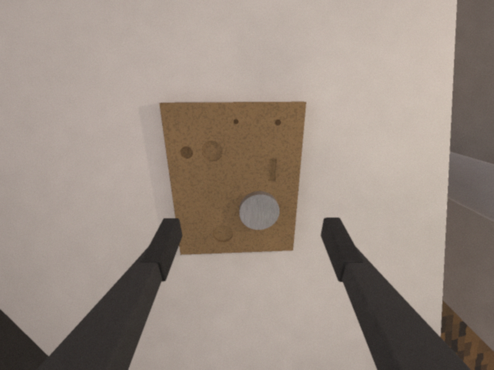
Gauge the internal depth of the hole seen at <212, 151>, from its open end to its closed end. 0.3 cm.
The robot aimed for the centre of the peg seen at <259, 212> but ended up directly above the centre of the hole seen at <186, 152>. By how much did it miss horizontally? 10.0 cm.
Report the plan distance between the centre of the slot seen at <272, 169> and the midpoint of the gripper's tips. 3.2 cm.
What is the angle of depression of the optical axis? 67 degrees.
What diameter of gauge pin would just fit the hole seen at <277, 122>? 0.6 cm.
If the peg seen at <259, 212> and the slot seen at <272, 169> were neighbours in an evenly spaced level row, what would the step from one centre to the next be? 4.9 cm.
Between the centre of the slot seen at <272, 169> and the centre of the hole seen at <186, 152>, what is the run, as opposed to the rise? 9.1 cm.
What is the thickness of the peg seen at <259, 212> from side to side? 4.4 cm.
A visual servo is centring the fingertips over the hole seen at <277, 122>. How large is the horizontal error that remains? 5.5 cm.
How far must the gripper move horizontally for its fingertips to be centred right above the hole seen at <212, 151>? 3.5 cm.
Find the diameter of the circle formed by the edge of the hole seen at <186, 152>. 1.3 cm.
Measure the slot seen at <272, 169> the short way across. 0.8 cm.
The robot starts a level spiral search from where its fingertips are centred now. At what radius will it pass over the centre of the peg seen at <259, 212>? 5.5 cm.
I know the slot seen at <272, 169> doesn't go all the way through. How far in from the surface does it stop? 0.3 cm.
